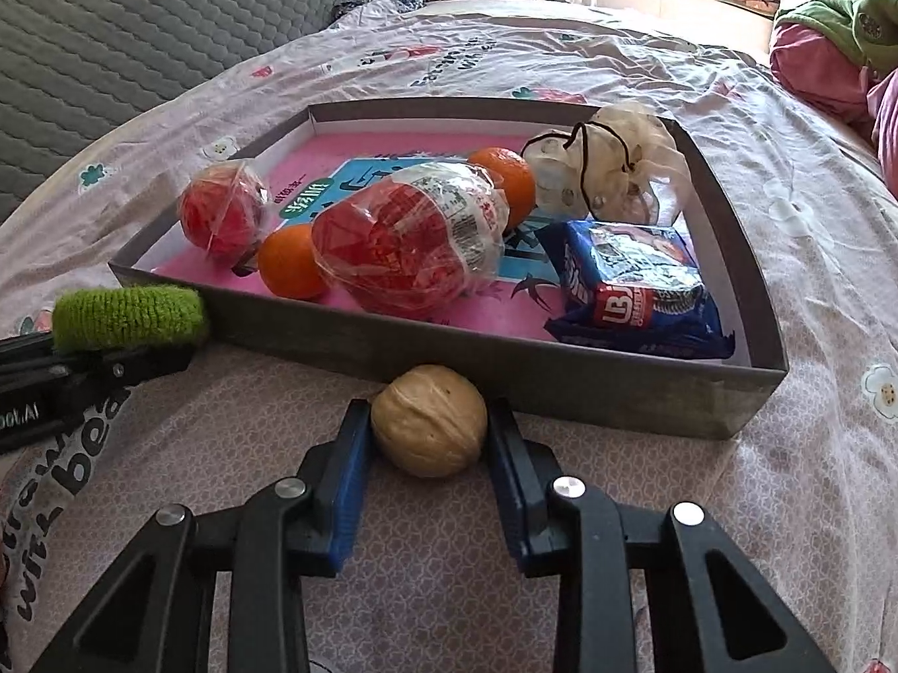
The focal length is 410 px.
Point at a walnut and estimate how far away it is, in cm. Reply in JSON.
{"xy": [429, 419], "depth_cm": 10.4}
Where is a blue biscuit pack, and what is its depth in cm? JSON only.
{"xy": [634, 287], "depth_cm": 11.6}
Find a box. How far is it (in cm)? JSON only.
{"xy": [567, 373], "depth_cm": 10.9}
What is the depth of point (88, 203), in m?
0.311
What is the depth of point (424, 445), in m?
0.102
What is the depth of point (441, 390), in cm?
11.0
